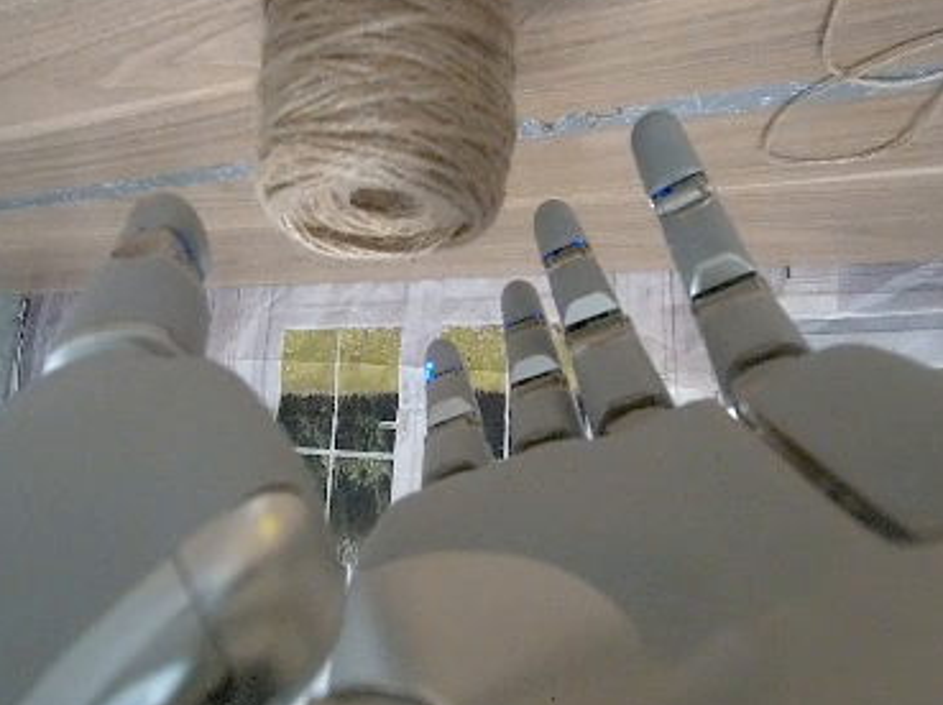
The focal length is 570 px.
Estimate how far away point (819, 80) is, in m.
0.26
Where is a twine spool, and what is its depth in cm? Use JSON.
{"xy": [387, 67], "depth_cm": 12.5}
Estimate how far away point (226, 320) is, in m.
0.70
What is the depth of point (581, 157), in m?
0.34
